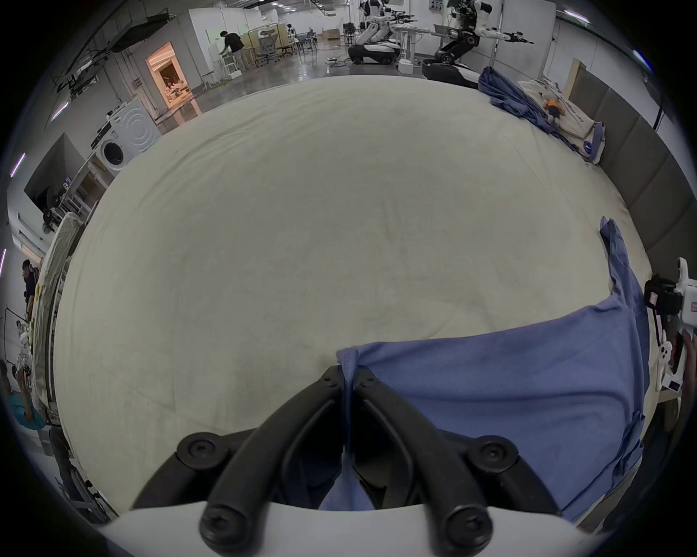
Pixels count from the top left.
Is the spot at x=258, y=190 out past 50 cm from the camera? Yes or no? no
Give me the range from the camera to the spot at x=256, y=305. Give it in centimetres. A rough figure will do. roughly 15 cm
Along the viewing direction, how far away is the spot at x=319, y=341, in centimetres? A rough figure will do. roughly 14 cm
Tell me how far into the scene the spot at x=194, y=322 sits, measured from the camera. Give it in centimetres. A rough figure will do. roughly 15 cm
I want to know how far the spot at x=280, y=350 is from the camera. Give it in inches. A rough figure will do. roughly 6 in
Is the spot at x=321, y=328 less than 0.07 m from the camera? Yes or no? no
